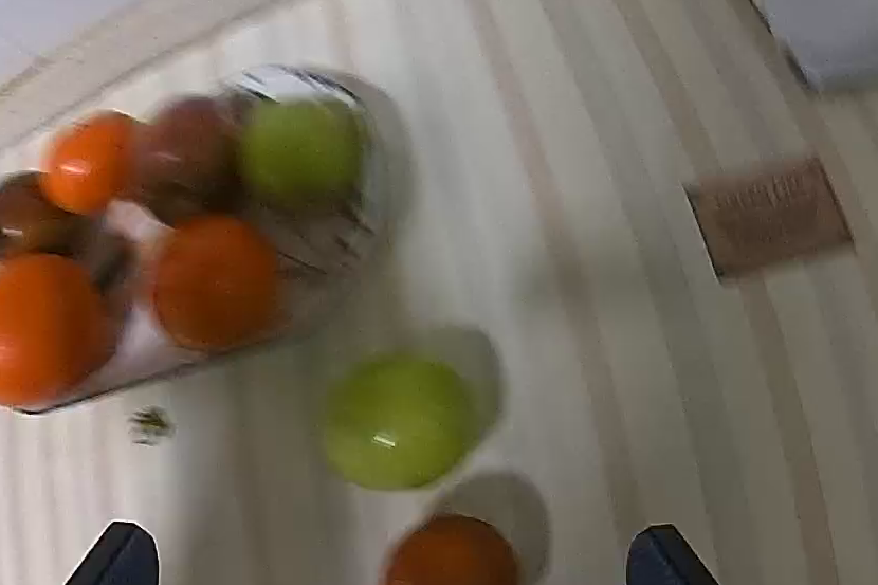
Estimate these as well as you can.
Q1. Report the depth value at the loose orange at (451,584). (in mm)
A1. 223 mm

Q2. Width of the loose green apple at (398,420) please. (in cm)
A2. 5.7 cm

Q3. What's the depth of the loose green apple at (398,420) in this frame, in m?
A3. 0.244 m

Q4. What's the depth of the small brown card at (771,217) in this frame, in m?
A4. 0.255 m

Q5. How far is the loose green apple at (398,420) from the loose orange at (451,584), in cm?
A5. 6.4 cm

